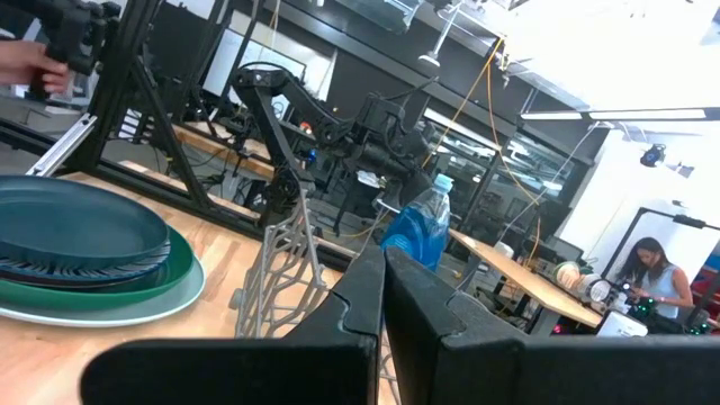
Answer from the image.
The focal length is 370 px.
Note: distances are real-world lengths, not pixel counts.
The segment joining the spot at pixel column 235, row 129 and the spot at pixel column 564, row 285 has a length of 10 feet.
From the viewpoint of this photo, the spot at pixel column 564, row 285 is 10 feet away.
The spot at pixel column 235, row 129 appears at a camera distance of 7 feet.
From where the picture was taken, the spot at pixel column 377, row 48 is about 15 feet away.
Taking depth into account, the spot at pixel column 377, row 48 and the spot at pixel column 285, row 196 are 14 feet apart.
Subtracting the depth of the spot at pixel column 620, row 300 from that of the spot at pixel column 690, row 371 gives -10 feet.
